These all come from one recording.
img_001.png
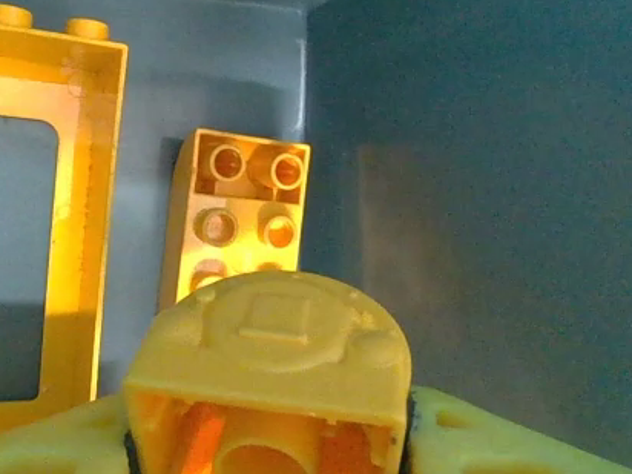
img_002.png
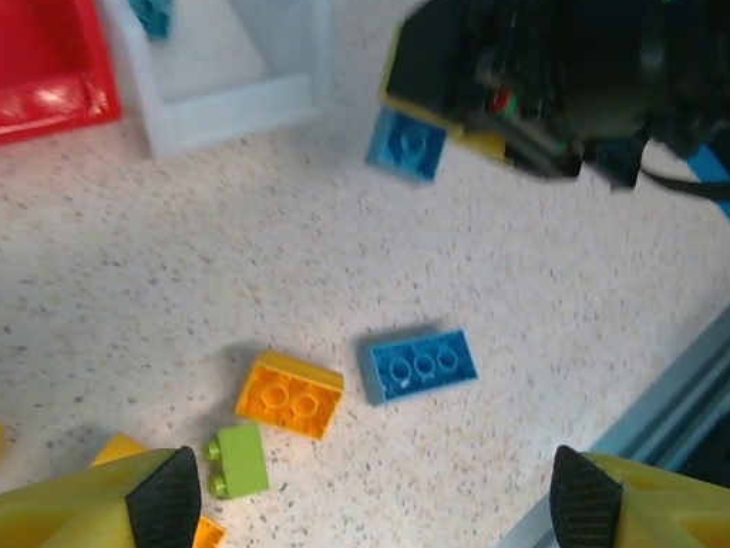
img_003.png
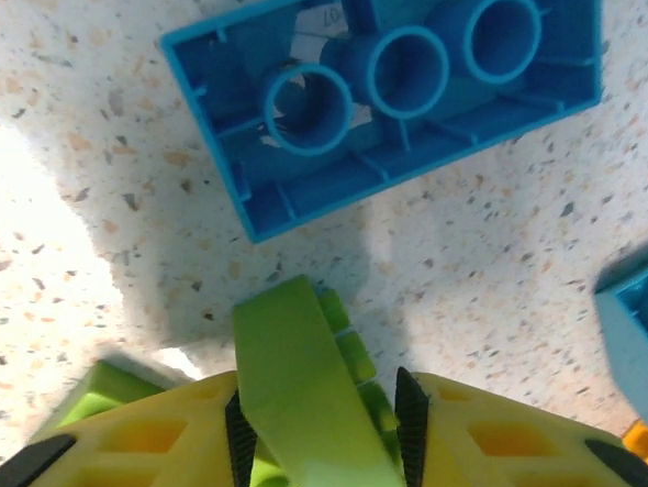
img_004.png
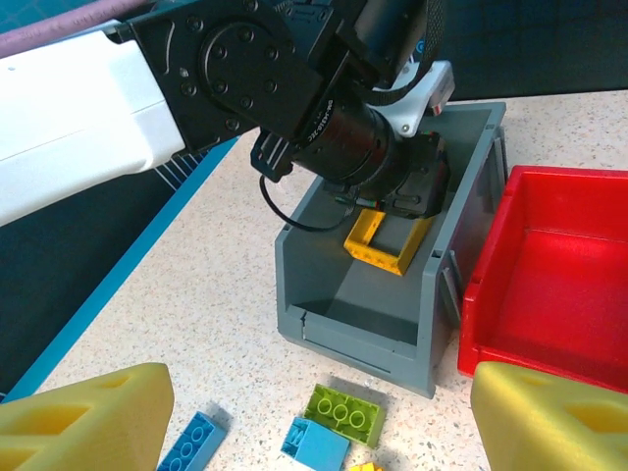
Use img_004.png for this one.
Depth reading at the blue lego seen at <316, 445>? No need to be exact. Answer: ~12 in.
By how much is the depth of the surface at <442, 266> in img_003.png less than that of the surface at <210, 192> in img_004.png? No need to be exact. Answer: 23 in.
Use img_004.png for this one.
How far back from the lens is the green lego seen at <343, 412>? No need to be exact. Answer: ~13 in.
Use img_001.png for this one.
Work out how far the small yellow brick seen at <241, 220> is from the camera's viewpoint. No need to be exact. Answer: ~6 in.
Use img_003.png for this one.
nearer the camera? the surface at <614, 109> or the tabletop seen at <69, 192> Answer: The tabletop seen at <69, 192>.
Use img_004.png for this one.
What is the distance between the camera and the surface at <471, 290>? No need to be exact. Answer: ~11 in.
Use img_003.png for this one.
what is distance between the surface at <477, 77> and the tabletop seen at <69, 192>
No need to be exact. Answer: ~3 in.
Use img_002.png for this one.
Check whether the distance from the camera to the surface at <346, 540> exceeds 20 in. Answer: No.
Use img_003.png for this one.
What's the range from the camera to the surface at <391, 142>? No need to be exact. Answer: ~3 in.
